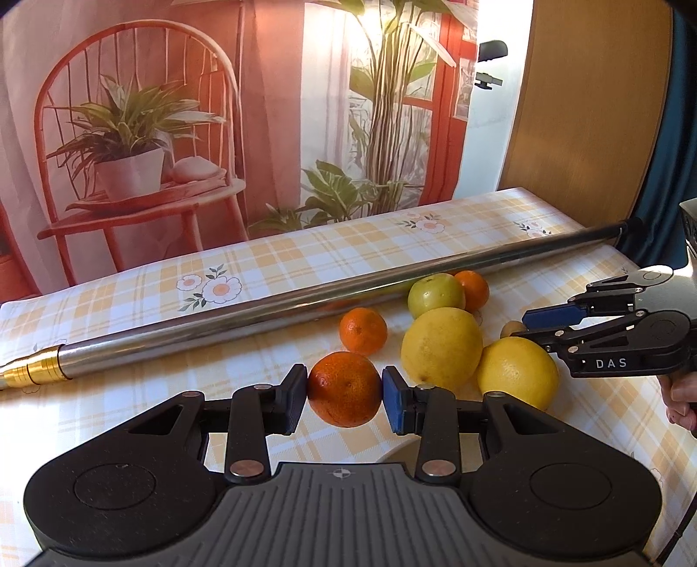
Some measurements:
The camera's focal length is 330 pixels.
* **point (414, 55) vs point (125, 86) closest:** point (125, 86)
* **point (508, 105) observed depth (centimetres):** 79.5
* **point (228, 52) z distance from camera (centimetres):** 40.6
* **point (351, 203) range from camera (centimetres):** 68.9
